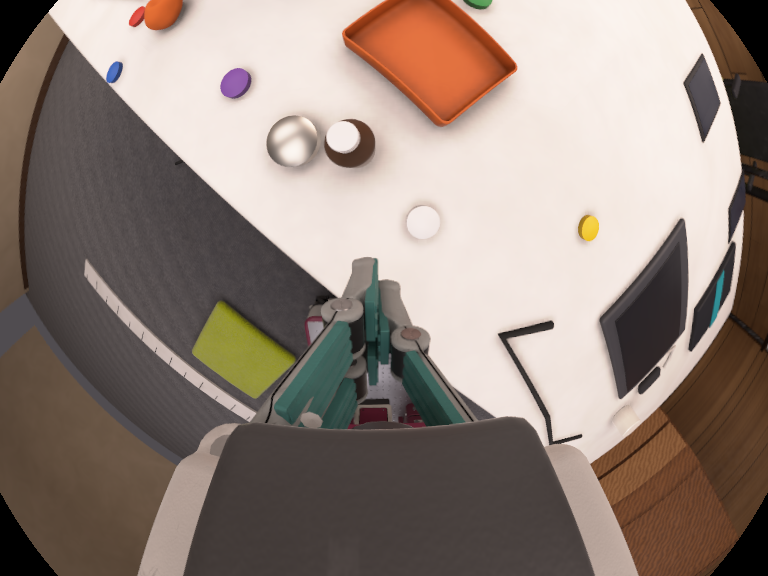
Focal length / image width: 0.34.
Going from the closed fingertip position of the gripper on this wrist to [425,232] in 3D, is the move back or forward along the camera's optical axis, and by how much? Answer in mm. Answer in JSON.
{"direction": "forward", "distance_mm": 169}

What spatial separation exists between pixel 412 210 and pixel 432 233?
0.04 metres

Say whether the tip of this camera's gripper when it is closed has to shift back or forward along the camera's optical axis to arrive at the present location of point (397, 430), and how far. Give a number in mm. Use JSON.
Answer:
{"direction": "back", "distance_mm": 111}

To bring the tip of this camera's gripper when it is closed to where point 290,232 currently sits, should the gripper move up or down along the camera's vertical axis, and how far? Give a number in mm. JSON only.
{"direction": "up", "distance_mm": 80}

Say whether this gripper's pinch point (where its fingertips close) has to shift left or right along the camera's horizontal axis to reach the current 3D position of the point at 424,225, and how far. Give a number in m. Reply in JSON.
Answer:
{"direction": "right", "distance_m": 0.051}

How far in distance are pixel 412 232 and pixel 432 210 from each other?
0.116ft

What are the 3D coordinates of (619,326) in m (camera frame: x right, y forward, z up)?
(0.481, 0.379, -0.079)

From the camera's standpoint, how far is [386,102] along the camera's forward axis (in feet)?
0.80

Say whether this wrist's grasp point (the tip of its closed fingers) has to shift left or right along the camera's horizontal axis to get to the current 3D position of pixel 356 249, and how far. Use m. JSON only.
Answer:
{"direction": "left", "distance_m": 0.031}

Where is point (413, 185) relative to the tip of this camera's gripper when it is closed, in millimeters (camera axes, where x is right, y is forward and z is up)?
(38, 157, 130)

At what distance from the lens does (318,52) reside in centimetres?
21.0

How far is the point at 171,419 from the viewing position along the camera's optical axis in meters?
1.73

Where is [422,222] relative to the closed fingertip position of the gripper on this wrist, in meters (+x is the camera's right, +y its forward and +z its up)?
(0.048, 0.163, 0.086)

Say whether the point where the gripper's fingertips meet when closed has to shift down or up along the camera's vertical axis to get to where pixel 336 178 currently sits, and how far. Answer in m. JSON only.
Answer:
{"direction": "up", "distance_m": 0.137}

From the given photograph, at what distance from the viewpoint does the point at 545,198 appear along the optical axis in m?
0.29

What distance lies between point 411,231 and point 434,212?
0.116 feet

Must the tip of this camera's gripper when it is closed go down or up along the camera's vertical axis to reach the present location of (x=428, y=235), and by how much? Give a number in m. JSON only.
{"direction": "up", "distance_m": 0.073}

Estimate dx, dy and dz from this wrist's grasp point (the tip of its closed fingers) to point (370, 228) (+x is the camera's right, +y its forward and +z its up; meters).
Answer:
(-0.013, 0.178, 0.082)

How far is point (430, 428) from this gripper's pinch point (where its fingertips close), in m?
0.11

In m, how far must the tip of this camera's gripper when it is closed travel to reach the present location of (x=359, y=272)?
0.02
